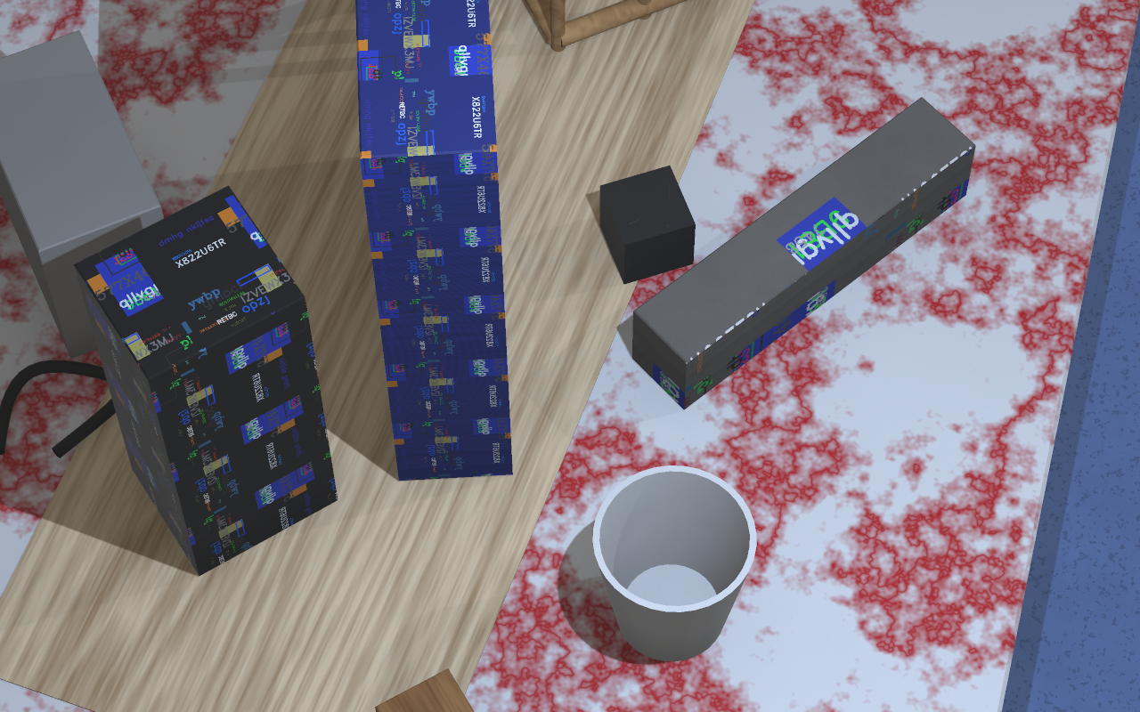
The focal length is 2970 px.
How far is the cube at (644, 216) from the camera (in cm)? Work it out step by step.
True span ≈ 5.0 cm
Edges: (633, 176), (661, 273)
Span in the image = √((661 − 633)² + (273 − 176)²) = 101 px
Distance = focal length × true span ÷ span in the image = 2970 × 5.0 ÷ 101 = 147.0 cm
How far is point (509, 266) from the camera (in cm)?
147.0
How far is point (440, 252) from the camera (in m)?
1.236
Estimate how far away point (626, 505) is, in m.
1.334
